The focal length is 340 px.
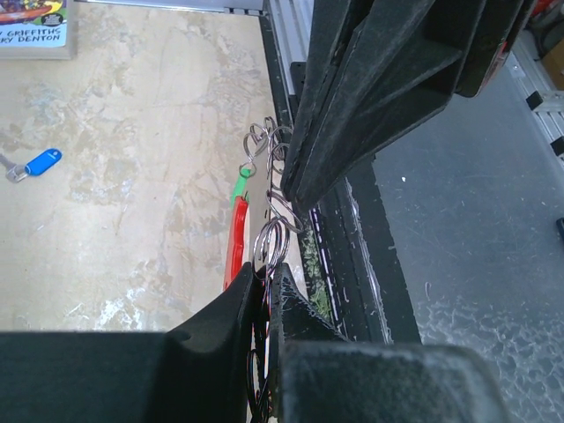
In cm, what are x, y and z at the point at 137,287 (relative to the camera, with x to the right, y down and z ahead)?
(-18.1, 8.9, 41.5)

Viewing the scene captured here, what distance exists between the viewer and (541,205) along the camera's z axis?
59.3 centimetres

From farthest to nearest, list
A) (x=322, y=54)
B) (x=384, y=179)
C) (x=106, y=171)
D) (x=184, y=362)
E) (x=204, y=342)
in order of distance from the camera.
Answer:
1. (x=384, y=179)
2. (x=106, y=171)
3. (x=322, y=54)
4. (x=204, y=342)
5. (x=184, y=362)

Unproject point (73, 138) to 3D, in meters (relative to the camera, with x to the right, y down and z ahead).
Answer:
(-0.301, -0.107, 0.480)

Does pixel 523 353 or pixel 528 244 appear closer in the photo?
pixel 523 353

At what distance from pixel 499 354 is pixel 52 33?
80.6cm

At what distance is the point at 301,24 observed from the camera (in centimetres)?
67.3

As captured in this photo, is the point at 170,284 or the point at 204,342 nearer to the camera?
the point at 204,342

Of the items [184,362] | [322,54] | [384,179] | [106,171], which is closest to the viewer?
[184,362]

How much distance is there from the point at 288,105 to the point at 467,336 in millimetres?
447

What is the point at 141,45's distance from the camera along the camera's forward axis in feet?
1.893

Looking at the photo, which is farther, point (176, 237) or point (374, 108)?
point (176, 237)

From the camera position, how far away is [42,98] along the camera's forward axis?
1.629 ft

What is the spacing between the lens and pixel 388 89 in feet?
0.388

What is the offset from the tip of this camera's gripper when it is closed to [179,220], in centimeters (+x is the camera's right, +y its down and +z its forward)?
(-13.6, -1.7, 31.3)

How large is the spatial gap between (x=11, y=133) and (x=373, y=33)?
547 mm

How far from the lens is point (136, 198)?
462mm

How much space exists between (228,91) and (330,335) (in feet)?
1.819

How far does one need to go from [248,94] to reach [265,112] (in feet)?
0.148

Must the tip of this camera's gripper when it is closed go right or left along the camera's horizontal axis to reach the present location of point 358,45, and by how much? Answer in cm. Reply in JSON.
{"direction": "right", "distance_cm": 3.0}

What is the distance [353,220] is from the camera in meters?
0.510

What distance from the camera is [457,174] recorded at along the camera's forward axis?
1.918ft

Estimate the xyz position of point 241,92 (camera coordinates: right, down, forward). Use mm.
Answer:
(-77, -207, 578)

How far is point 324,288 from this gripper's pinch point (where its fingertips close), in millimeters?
334

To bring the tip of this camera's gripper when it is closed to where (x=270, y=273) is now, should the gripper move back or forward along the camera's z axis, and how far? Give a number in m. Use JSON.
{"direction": "back", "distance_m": 0.019}

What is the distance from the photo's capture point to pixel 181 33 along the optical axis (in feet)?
1.995

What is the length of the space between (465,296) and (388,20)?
490mm
